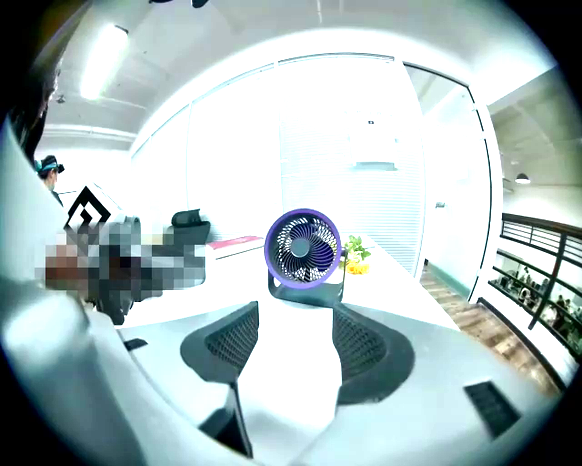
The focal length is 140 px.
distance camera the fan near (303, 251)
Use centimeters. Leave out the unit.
25.2
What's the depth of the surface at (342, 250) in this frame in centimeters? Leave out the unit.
24.6
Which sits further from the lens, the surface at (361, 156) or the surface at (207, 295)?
surface at (361, 156)
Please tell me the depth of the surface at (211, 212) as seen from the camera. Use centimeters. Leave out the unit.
122.8
